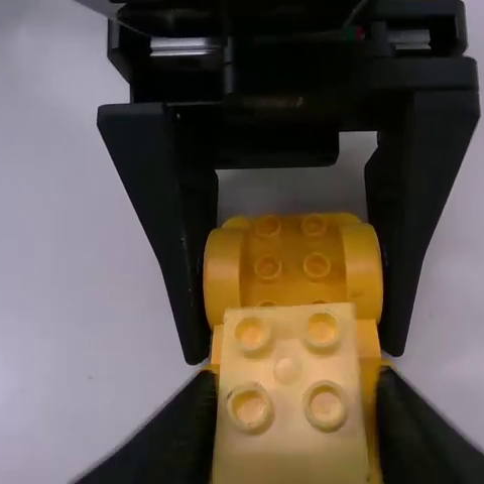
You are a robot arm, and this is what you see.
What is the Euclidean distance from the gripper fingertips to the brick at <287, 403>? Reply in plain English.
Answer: The brick at <287, 403> is located 11 millimetres from the end effector's fingertips.
